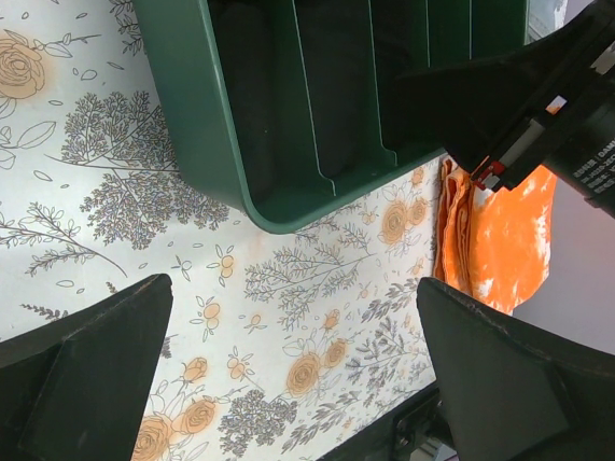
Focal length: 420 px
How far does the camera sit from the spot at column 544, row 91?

0.211 m

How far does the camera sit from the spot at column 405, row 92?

0.273 m

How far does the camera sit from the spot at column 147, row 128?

0.240 m

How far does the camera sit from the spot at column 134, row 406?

0.116 m

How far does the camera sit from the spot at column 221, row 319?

0.305 m

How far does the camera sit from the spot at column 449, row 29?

0.335 m

